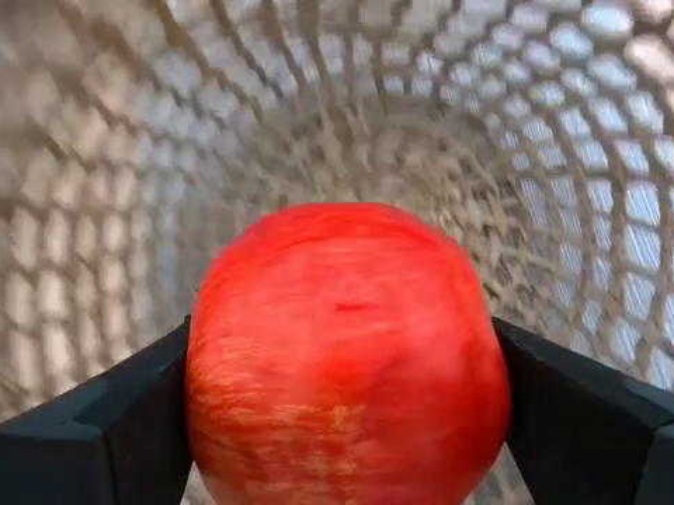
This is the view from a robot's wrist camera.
The basket seen at (546,119) would end up on which side, right or left, if the picture were turned through 180°?
A) right B) left
Answer: B
Sharing only one half of the picture, left or right, which half would mostly show the basket seen at (546,119)?
A) left B) right
Answer: B
